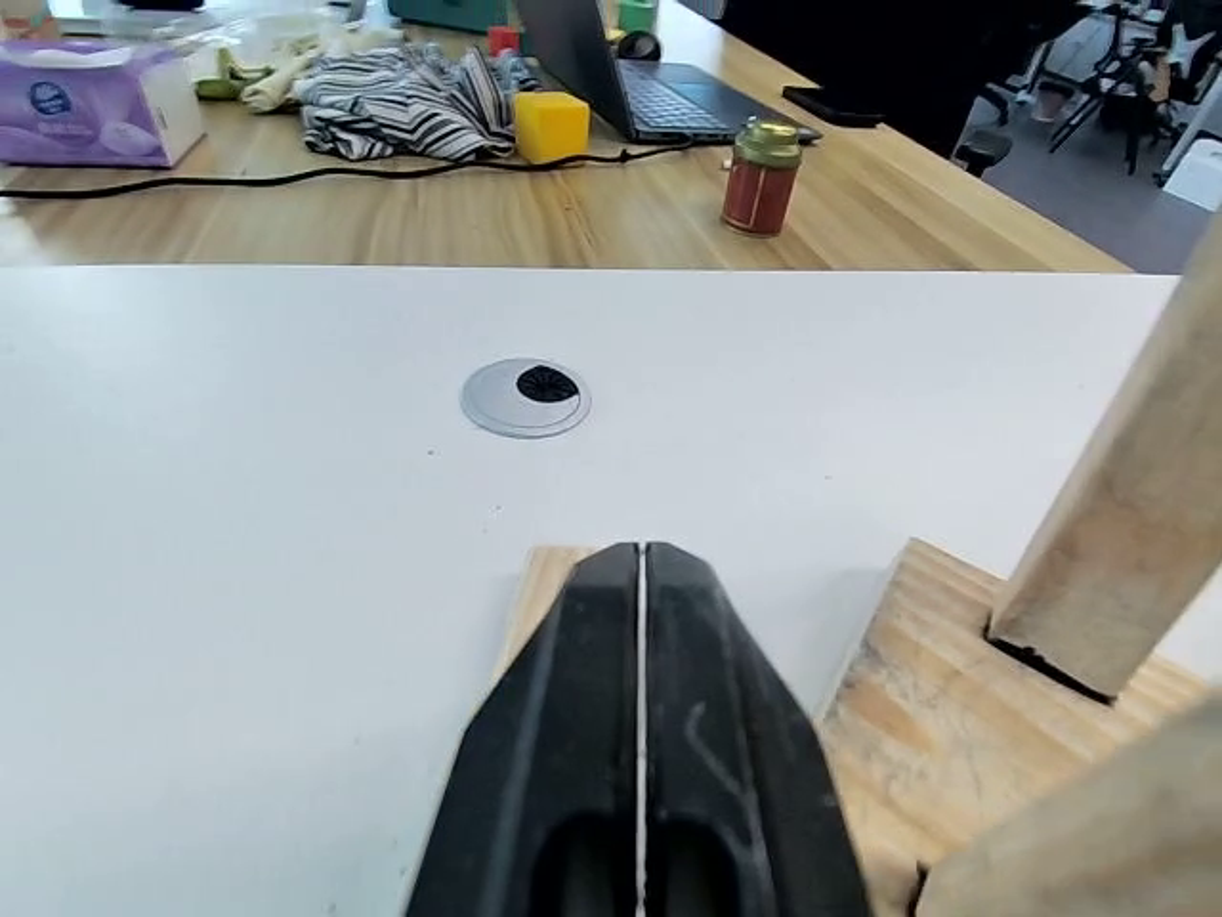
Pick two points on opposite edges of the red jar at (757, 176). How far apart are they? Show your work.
Real size: about 5.0 cm
Edges: (730, 171), (794, 184)
Size in the image = sqrt((794 - 730)^2 + (184 - 171)^2) = 65 px
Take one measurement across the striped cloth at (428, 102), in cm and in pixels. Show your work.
Real size: about 18.2 cm
Edges: (300, 102), (510, 102)
Size in the image = 510 - 300 = 210 px
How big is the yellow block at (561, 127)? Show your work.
Real size: about 6.5 cm
Edges: (514, 127), (589, 127)
Size in the image = 589 - 514 = 75 px
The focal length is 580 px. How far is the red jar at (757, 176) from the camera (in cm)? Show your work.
Depth = focal length * real size / size in the image = 580 * 5.0 / 65 = 44.6 cm
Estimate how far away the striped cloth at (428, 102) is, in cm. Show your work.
Depth = focal length * real size / size in the image = 580 * 18.2 / 210 = 50.3 cm
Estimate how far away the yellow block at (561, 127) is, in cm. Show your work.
Depth = focal length * real size / size in the image = 580 * 6.5 / 75 = 50.3 cm
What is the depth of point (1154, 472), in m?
0.133
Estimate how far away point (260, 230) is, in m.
0.377
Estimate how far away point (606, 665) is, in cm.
6.8
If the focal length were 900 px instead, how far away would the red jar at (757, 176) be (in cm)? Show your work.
Depth = focal length * real size / size in the image = 900 * 5.0 / 65 = 69.2 cm
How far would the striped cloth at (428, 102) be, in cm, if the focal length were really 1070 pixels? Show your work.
Depth = focal length * real size / size in the image = 1070 * 18.2 / 210 = 92.7 cm
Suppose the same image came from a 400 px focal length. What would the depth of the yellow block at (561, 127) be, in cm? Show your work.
Depth = focal length * real size / size in the image = 400 * 6.5 / 75 = 34.7 cm
